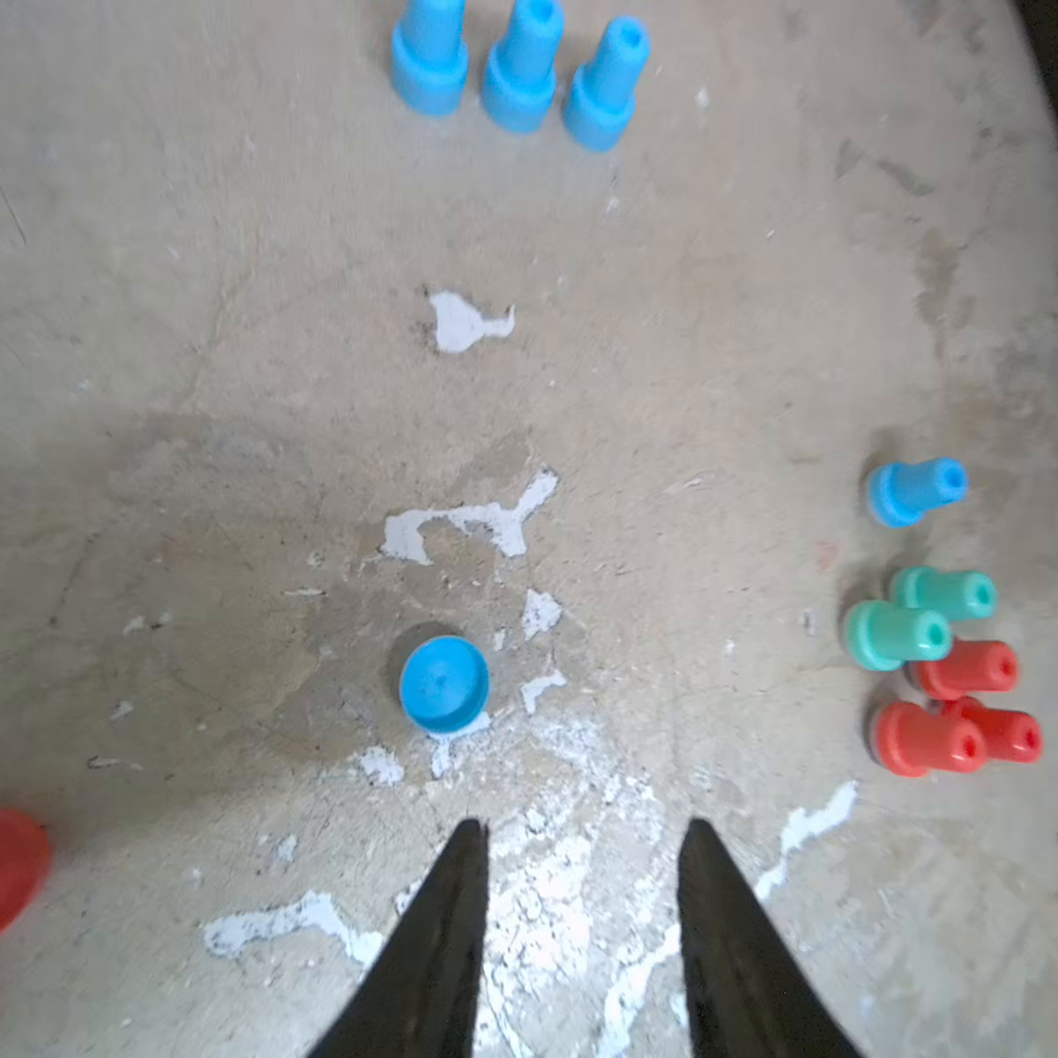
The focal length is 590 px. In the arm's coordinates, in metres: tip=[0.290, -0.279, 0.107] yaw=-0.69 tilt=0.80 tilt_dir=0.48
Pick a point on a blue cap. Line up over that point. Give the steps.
Blue cap: at (444, 686)
Where the gripper would land: (472, 777)
Gap right in the picture ≈ -0.010 m
Gap up in the picture ≈ 0.025 m
Picture right, in the arm's axes = (cos(yaw), sin(yaw)) = (cos(-0.69), sin(-0.69)) = (0.771, -0.637)
Picture up, in the arm's axes = (-sin(yaw), cos(yaw)) = (0.637, 0.771)
Move = gap right * picture right + gap up * picture up = -0.010 * (0.771, -0.637) + 0.025 * (0.637, 0.771) = (0.008, 0.026) m
Goal = tip + move = (0.290, -0.279) + (0.008, 0.026) = (0.298, -0.253) m
Distance to move = sqrt(0.008^2 + 0.026^2) = 0.027 m
Lined up to begin with (within 0.02 m)? 0.027 >= 0.02, so no
